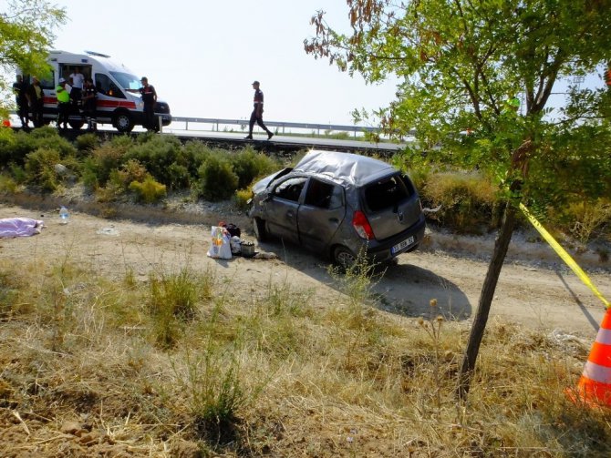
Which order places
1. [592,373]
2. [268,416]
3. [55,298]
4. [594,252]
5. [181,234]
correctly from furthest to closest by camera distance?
[181,234] > [594,252] > [55,298] > [592,373] > [268,416]

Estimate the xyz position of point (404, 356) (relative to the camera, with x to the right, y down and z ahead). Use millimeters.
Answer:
(1050, 1355, 5168)

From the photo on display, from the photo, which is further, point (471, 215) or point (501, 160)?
point (471, 215)

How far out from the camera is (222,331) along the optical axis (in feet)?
17.6

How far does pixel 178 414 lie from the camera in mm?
3215

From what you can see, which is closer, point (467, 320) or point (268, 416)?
point (268, 416)

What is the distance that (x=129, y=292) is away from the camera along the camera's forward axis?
6.32 meters

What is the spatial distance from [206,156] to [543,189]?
1136cm

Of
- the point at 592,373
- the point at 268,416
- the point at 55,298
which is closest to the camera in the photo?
the point at 268,416

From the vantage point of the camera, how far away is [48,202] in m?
13.2

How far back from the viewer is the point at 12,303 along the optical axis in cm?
507

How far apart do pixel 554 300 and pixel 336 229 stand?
3.63 meters

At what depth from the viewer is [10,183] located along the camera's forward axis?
13.6 metres

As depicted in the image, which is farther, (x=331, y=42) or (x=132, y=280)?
(x=132, y=280)

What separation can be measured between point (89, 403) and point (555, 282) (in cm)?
791

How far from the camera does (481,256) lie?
1002 centimetres

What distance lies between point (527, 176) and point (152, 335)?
3.79 metres

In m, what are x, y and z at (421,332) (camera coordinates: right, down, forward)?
(1.38, 1.23, 5.77)

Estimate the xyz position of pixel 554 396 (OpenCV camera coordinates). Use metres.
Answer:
(1.96, 1.32, 3.83)

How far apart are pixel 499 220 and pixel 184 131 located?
20.7 m

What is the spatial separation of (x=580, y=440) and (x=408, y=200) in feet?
17.6

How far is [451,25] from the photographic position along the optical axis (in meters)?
3.53

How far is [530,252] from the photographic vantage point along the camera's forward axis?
977cm
